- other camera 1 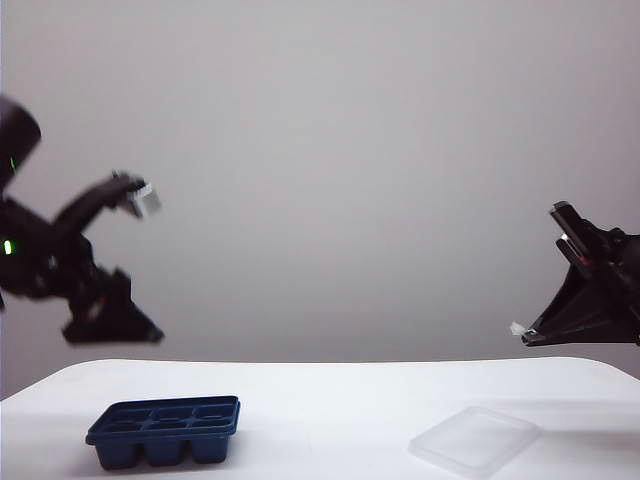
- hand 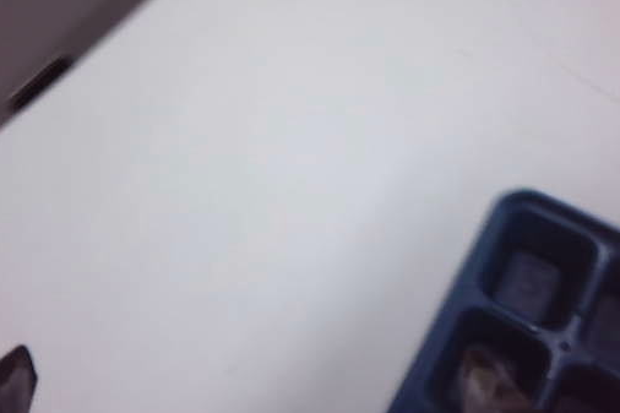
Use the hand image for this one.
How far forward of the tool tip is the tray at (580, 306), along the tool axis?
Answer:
Close to 56 millimeters.
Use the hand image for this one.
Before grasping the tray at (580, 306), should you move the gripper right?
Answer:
yep
